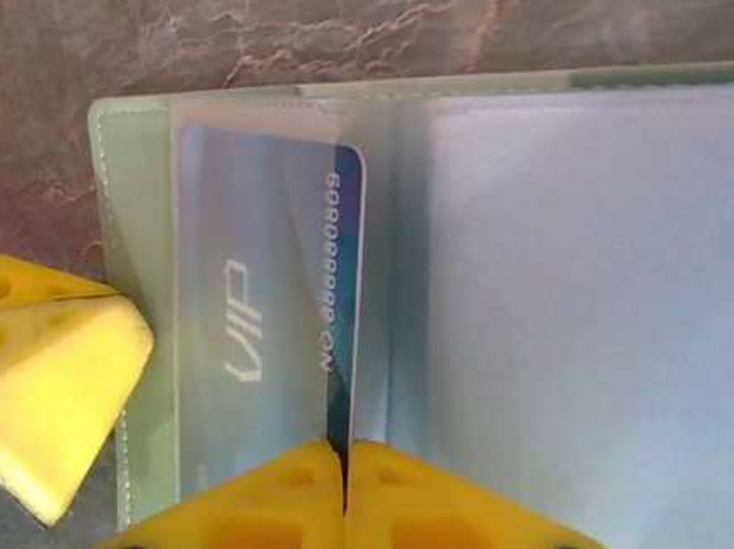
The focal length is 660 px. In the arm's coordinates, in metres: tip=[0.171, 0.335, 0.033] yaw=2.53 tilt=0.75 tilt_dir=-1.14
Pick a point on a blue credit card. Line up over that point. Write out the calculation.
Blue credit card: pixel (269, 205)
Where the gripper would land: (404, 445)
Error right in the picture ≈ -0.021 m
Error up in the picture ≈ 0.038 m
Picture right, in the arm's axes = (cos(yaw), sin(yaw)) = (cos(2.53), sin(2.53)) = (-0.819, 0.574)
Picture up, in the arm's axes = (-sin(yaw), cos(yaw)) = (-0.574, -0.819)
Move = error right × picture right + error up × picture up = -0.021 × (-0.819, 0.574) + 0.038 × (-0.574, -0.819) = (-0.005, -0.043) m
New position = tip + move = (0.171, 0.335) + (-0.005, -0.043) = (0.166, 0.292) m
Length of the move = √((-0.005)² + (-0.043)²) = 0.043 m
Lined up before moving (within 0.02 m)? 0.043 ≥ 0.02, so no
